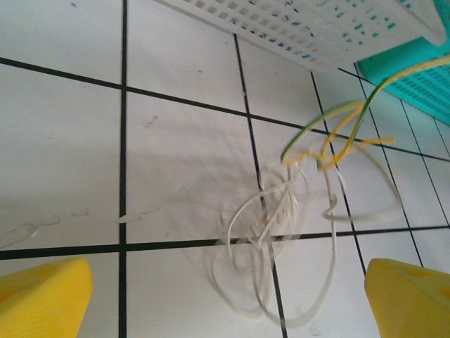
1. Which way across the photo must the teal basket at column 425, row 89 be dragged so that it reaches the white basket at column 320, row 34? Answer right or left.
Left.
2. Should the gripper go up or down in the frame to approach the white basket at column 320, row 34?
Up.
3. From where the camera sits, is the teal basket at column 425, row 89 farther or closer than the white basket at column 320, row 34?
Farther.
